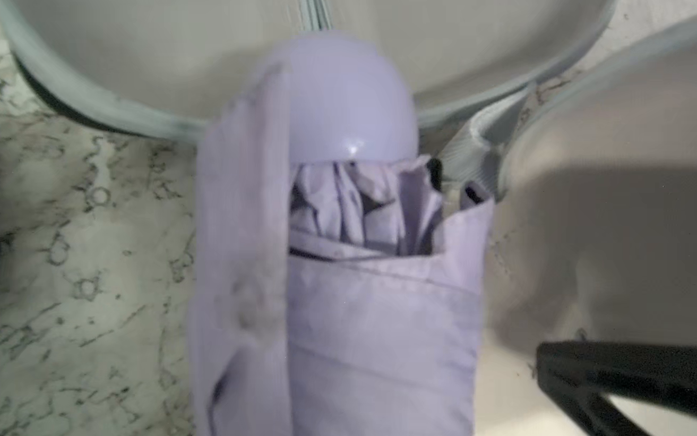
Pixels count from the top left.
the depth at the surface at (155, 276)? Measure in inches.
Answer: about 4.2 in
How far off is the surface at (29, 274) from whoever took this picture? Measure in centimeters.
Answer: about 9.8 cm
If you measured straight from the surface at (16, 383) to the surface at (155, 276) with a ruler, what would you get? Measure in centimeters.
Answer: about 4.5 cm
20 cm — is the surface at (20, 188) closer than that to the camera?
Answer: yes
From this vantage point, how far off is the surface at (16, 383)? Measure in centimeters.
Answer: about 9.3 cm
